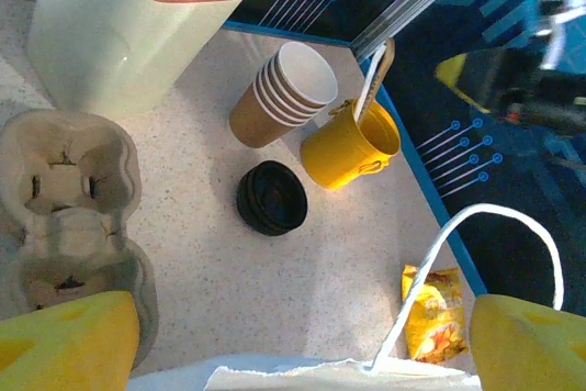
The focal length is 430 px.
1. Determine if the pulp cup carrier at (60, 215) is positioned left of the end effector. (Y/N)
Y
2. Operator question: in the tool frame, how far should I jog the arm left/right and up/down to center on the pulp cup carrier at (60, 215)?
left 7.2 in, down 4.3 in
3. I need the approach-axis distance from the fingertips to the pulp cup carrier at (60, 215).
7.7 in
